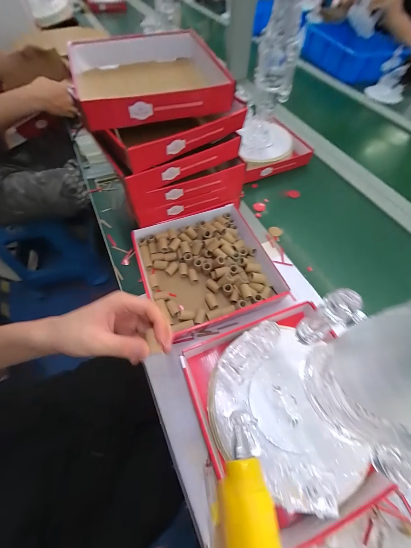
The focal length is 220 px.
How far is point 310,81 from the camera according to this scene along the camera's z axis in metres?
0.736

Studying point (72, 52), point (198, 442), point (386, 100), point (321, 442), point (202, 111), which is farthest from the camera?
point (386, 100)

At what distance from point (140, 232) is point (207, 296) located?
7.63 inches

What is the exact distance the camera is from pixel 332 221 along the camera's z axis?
2.130 ft

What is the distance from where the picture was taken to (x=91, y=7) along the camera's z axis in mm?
1460

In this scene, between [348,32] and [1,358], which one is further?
[348,32]

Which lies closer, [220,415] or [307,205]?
[220,415]

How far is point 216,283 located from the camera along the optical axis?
0.418 meters

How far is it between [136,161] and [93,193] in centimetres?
28.6

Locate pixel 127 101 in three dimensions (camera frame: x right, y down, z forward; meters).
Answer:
(-0.111, -0.245, 0.314)

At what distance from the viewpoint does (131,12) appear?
4.414ft

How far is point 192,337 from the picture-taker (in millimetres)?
387

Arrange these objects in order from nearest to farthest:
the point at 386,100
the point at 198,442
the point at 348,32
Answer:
the point at 198,442, the point at 386,100, the point at 348,32

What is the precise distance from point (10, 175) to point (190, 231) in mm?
680

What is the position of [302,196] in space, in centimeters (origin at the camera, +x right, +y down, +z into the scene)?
(28.1, -22.3, 63.7)

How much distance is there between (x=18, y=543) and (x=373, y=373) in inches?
17.88

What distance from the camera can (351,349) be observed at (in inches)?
6.36

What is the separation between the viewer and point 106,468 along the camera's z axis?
13.66 inches

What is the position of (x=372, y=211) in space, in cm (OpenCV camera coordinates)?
(45.1, -16.9, 59.8)

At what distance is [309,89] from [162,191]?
29.58 inches

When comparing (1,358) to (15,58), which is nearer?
(1,358)

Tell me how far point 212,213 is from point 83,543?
1.791ft

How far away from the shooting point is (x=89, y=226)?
1.262 meters
